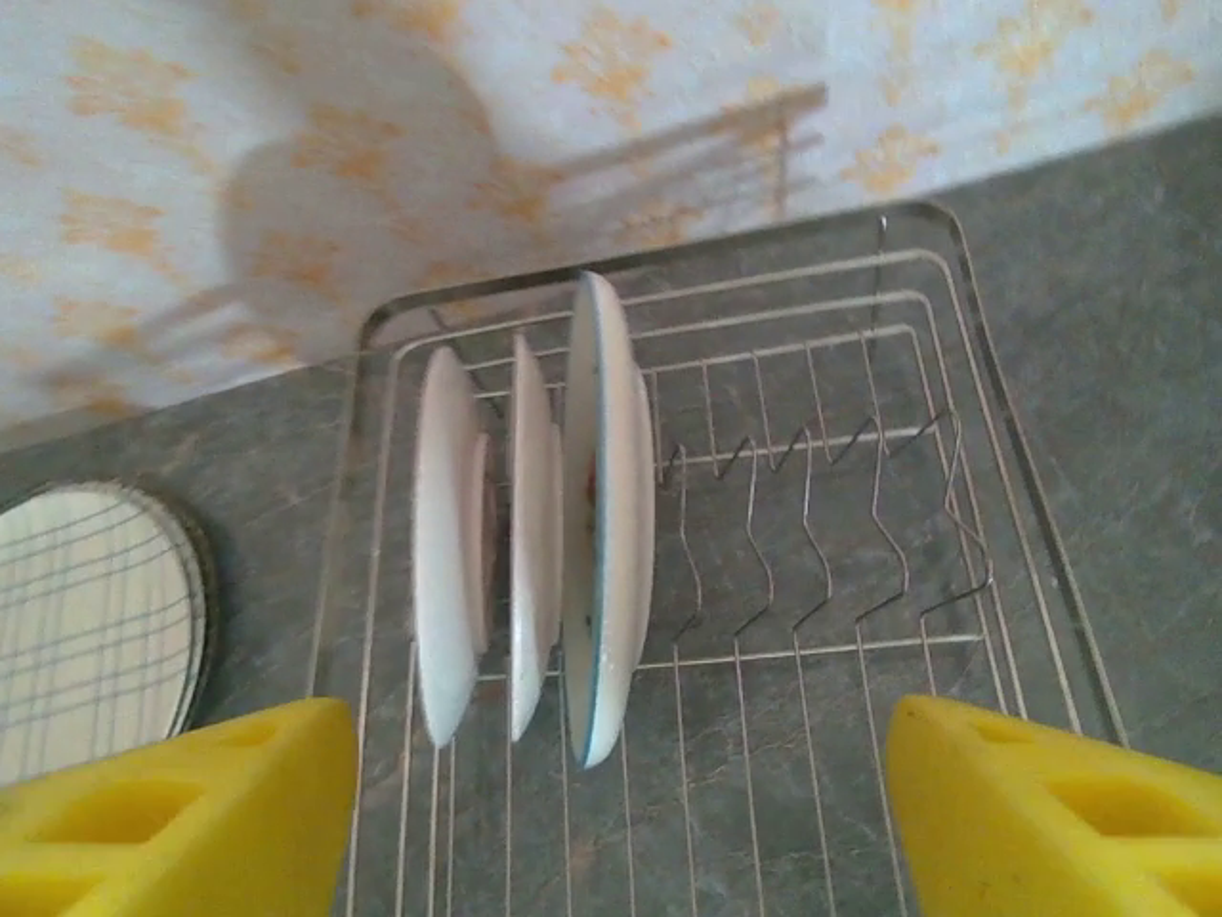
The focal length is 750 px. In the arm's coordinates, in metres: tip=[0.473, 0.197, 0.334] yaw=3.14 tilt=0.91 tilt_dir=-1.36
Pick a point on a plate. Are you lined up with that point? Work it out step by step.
Plate: at (451, 507)
Spot straight below the gripper: (786, 773)
Offset right in the picture ≈ -0.102 m
Offset up in the picture ≈ 0.090 m
Picture right, in the arm's axes = (cos(yaw), sin(yaw)) = (cos(3.14), sin(3.14)) = (-1.000, 0.002)
Picture up, in the arm's axes = (-sin(yaw), cos(yaw)) = (-0.002, -1.000)
Move = offset right · picture right + offset up · picture up = -0.102 · (-1.000, 0.002) + 0.090 · (-0.002, -1.000) = (0.102, -0.090) m
Goal = tip + move = (0.473, 0.197) + (0.102, -0.090) = (0.575, 0.107) m
Length of the move = √(0.102² + (-0.090)²) = 0.136 m
Lined up (within 0.02 m)? 0.136 ≥ 0.02, so no
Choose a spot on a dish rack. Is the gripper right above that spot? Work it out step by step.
Dish rack: at (863, 553)
Spot straight below the gripper: (786, 773)
Offset right in the picture ≈ 0.052 m
Offset up in the picture ≈ 0.108 m
Picture right, in the arm's axes = (cos(yaw), sin(yaw)) = (cos(3.14), sin(3.14)) = (-1.000, 0.002)
Picture up, in the arm's axes = (-sin(yaw), cos(yaw)) = (-0.002, -1.000)
Move = offset right · picture right + offset up · picture up = 0.052 · (-1.000, 0.002) + 0.108 · (-0.002, -1.000) = (-0.052, -0.108) m
Goal = tip + move = (0.473, 0.197) + (-0.052, -0.108) = (0.421, 0.089) m
Length of the move = √((-0.052)² + (-0.108)²) = 0.120 m
Lined up (within 0.02 m)? 0.120 ≥ 0.02, so no
